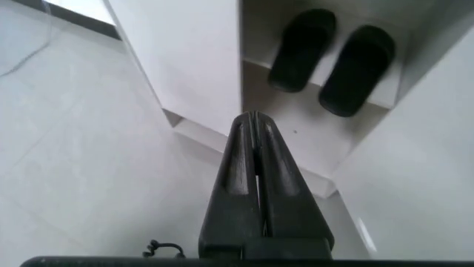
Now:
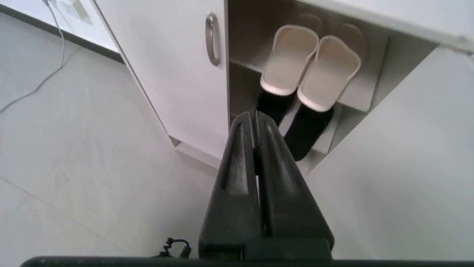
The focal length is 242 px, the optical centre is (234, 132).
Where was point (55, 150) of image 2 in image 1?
[29, 136]
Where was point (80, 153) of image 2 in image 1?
[57, 138]
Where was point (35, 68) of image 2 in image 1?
[18, 49]
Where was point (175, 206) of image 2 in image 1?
[170, 201]
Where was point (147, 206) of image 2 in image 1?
[133, 201]
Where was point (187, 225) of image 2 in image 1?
[184, 226]
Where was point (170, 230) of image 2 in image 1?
[162, 232]
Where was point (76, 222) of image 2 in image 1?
[44, 222]
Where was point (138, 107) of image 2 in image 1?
[130, 85]
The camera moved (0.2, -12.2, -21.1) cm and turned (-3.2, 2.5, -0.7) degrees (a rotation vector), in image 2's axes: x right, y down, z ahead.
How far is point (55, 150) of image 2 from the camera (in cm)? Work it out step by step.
Same point in image 1: (29, 136)
Lens distortion: small
With the camera's turn undone = (29, 136) rotated by (3.2, -2.5, 0.7) degrees = (10, 120)
Disparity in x = 10 - 55 = -45 px
Pixels from centre = 10 - 234 = -224 px
Depth = (focal length * move right - pixels from centre * move ahead) / disparity = (242 * 0.2 - (-224) * (-21.1)) / (-45) = (48.4 - 4726.4) / (-45) = -4678 / (-45) = 104.0 cm
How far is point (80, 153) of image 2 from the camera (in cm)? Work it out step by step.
Same point in image 1: (57, 138)
Lens distortion: small
With the camera's turn undone = (57, 138) rotated by (3.2, -2.5, 0.7) degrees = (40, 122)
Disparity in x = 40 - 80 = -40 px
Pixels from centre = 40 - 234 = -194 px
Depth = (focal length * move right - pixels from centre * move ahead) / disparity = (242 * 0.2 - (-194) * (-21.1)) / (-40) = (48.4 - 4093.4) / (-40) = -4045 / (-40) = 101.1 cm
